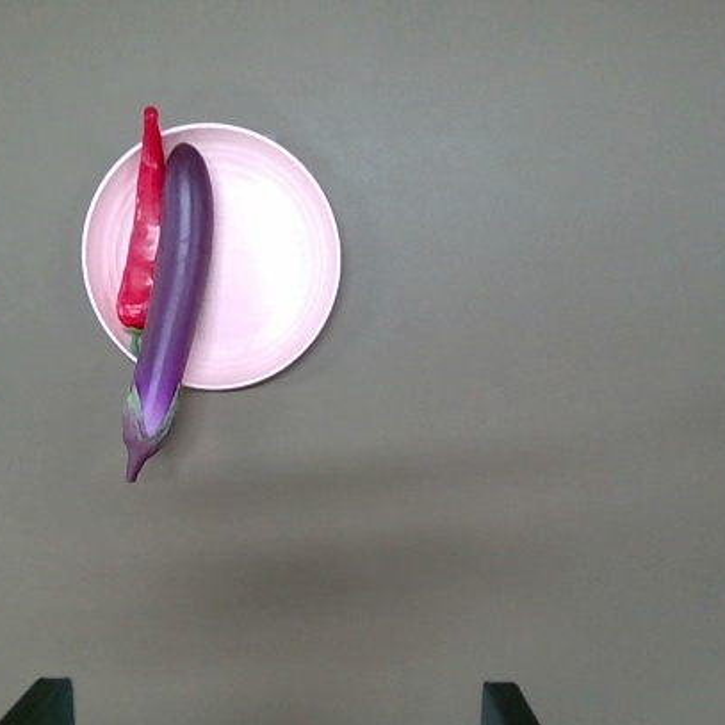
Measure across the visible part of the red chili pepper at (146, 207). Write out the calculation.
Actual span ≈ 15.0 cm
Edges: (129, 329), (159, 124)
Span in the image = √((159 - 129)² + (329 - 124)²) = 207 px
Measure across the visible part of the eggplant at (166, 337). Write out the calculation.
Actual span ≈ 23.3 cm
Edges: (145, 462), (198, 151)
Span in the image = √((198 - 145)² + (462 - 151)²) = 315 px
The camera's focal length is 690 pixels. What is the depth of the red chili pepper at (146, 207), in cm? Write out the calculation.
Distance from the camera = focal length × actual span / span in the image = 690 × 15.0 / 207 = 50.0 cm
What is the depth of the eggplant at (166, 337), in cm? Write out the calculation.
Distance from the camera = focal length × actual span / span in the image = 690 × 23.3 / 315 = 51.0 cm
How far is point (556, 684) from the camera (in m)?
0.607
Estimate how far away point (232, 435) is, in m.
0.571
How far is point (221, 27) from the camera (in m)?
0.516
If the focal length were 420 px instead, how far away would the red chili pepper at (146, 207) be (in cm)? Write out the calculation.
Distance from the camera = focal length × actual span / span in the image = 420 × 15.0 / 207 = 30.4 cm
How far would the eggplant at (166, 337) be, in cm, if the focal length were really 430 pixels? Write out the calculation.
Distance from the camera = focal length × actual span / span in the image = 430 × 23.3 / 315 = 31.8 cm
